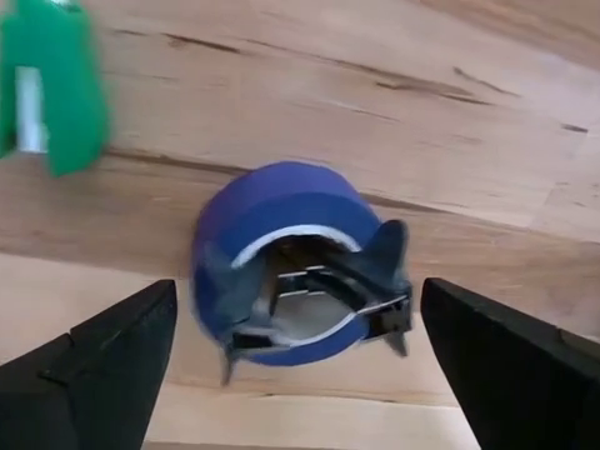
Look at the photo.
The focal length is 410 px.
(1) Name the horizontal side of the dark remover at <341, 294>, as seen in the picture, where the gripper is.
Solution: Left
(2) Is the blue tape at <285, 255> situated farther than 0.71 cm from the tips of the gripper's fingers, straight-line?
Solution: Yes
